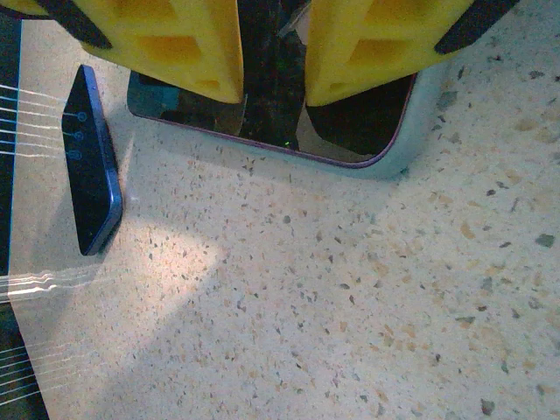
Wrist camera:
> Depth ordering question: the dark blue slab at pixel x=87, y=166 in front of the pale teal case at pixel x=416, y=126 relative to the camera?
No
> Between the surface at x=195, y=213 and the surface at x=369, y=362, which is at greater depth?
surface at x=195, y=213
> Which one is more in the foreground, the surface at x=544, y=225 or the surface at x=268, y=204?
surface at x=544, y=225
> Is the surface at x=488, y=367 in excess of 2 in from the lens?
Yes
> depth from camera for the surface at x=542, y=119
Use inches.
2.8
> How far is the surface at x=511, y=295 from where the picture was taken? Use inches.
2.9
